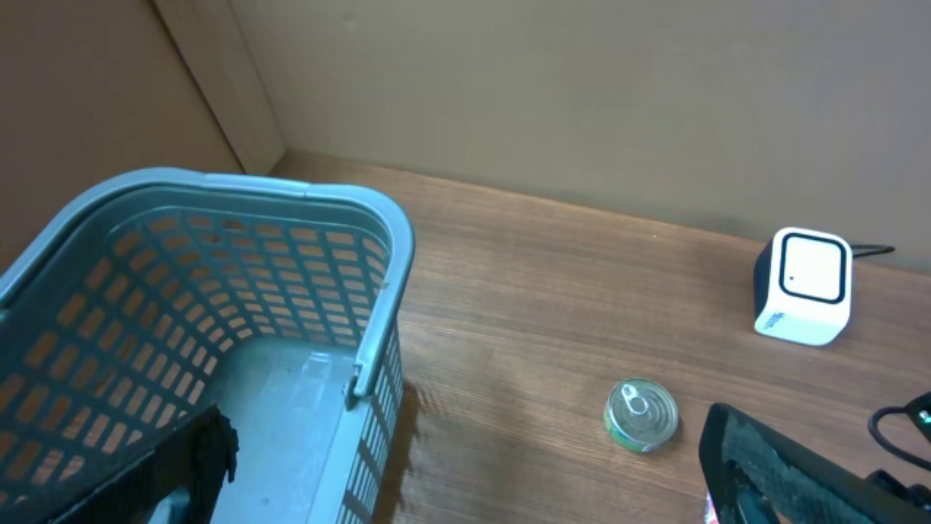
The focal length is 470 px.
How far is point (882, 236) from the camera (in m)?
0.646
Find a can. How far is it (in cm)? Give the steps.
Position in the image: (642, 412)
Edges: (625, 447), (656, 384)
Span in pixels = sqrt((656 - 625)^2 + (447 - 384)^2) = 70 px
Physical span: about 7.9 cm
Depth = focal length * physical span / span in pixels = 470 * 7.9 / 70 = 53.0 cm
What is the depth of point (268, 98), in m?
0.795
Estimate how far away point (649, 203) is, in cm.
72.9
